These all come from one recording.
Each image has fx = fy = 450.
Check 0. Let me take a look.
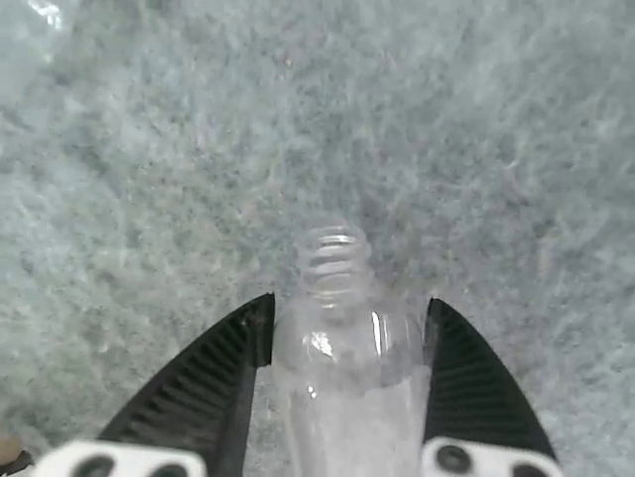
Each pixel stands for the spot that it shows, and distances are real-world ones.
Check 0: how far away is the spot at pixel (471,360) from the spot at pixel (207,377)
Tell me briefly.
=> They're about 61mm apart.
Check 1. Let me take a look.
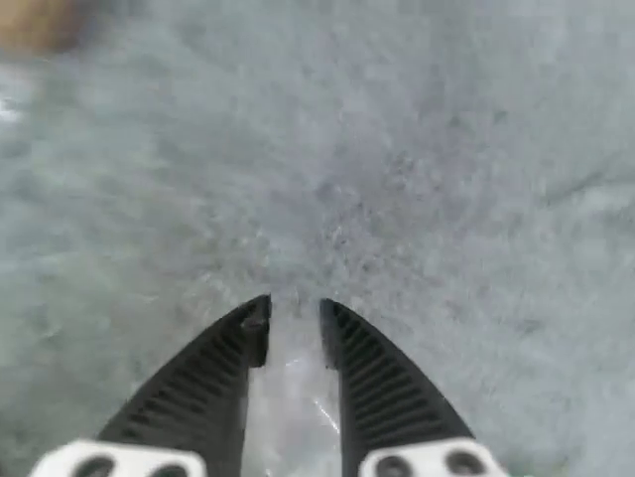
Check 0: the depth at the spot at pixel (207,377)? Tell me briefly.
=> It's about 98mm away.
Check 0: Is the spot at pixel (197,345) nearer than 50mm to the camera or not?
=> no
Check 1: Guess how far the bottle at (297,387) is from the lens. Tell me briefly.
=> Roughly 268mm.
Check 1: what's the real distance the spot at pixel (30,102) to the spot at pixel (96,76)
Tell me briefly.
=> Straight line: 31mm.
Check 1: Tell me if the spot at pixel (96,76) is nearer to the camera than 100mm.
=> no
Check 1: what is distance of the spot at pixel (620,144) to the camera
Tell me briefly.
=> Around 321mm.
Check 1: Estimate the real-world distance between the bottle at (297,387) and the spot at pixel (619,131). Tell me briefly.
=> That's roughly 285mm.
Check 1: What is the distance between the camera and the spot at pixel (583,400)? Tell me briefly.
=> 346mm from the camera.
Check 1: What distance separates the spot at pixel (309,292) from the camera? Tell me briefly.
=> The depth is 261mm.
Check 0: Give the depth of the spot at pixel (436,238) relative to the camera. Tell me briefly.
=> Maybe 135mm.
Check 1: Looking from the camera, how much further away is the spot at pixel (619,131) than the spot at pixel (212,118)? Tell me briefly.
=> The spot at pixel (619,131) is farther by 87mm.
